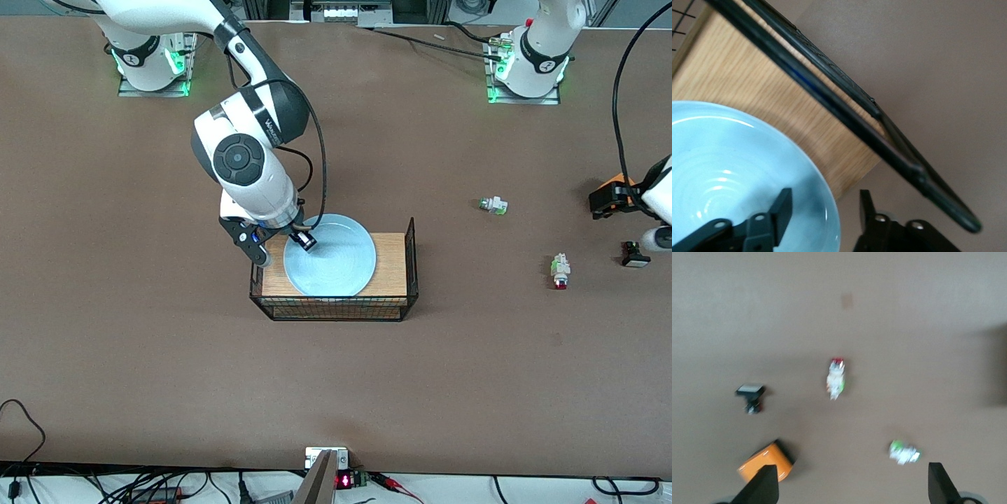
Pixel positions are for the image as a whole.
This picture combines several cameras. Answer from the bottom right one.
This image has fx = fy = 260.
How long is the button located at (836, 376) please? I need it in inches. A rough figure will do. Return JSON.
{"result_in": 3}
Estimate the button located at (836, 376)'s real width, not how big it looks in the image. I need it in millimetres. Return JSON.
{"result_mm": 38}
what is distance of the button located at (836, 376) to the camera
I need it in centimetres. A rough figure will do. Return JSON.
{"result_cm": 52}
